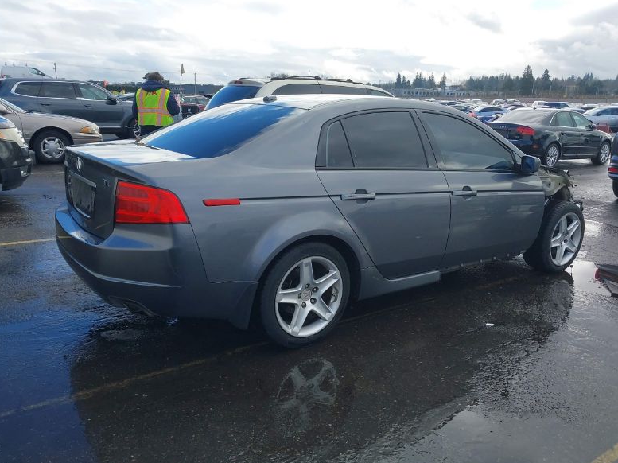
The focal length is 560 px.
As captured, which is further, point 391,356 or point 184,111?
point 184,111

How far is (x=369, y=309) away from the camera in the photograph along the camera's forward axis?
451 centimetres

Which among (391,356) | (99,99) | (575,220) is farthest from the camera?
(99,99)

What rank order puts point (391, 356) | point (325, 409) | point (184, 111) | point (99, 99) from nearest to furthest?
point (325, 409)
point (391, 356)
point (99, 99)
point (184, 111)

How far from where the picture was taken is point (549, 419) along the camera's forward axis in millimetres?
3053

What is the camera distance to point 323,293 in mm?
3772

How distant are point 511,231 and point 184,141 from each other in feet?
9.46

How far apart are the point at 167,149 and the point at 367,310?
1975 millimetres

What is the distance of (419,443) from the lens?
111 inches

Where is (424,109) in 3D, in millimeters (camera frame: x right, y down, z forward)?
(923, -977, 4483)

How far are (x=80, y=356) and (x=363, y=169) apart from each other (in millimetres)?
2227

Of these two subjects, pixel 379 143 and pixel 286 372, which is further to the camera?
pixel 379 143

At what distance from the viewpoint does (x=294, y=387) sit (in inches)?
129

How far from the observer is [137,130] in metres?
15.2

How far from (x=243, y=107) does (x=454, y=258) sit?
2054mm

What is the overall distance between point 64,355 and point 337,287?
1.81 meters

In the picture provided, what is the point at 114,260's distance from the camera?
10.5 ft

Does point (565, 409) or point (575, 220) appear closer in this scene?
point (565, 409)

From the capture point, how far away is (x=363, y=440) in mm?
2814

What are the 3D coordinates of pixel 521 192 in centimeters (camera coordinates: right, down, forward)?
(188, -35, 494)

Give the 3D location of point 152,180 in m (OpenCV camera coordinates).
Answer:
(-0.88, -0.29, 3.15)

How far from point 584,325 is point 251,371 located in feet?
8.72

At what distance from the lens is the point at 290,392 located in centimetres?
321
